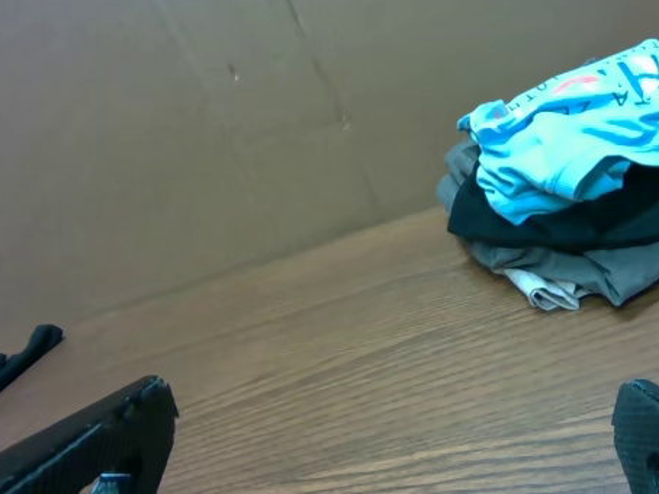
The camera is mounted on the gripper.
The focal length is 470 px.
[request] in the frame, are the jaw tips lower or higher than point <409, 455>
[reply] higher
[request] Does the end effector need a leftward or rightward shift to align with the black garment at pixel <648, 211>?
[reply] right
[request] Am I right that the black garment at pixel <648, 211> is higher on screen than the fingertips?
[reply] yes
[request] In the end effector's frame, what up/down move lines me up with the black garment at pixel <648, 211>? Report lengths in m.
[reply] down: 0.060m
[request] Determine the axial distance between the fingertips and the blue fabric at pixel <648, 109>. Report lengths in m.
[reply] 0.285m
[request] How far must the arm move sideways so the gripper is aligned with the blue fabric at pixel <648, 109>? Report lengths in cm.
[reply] right: 18.8cm
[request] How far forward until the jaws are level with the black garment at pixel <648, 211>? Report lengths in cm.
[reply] 25.1cm
